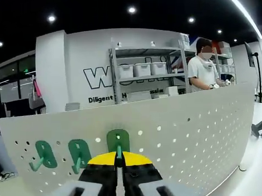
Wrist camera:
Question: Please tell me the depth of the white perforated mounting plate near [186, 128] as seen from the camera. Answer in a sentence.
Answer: The white perforated mounting plate near [186, 128] has a depth from the camera of 0.5 ft.

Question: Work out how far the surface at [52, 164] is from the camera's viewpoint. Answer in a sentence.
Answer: In camera coordinates, the surface at [52, 164] has a depth of 0.4 ft.

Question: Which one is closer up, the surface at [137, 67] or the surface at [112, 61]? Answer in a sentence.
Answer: Comparing the surface at [137, 67] with the surface at [112, 61], the nearer to the camera is the surface at [137, 67].

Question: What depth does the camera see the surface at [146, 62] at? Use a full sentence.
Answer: The distance between the camera and the surface at [146, 62] comes out to 8.9 ft.

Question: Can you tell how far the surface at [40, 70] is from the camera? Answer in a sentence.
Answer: Relative to the camera, the surface at [40, 70] sits at a depth of 6.1 ft.

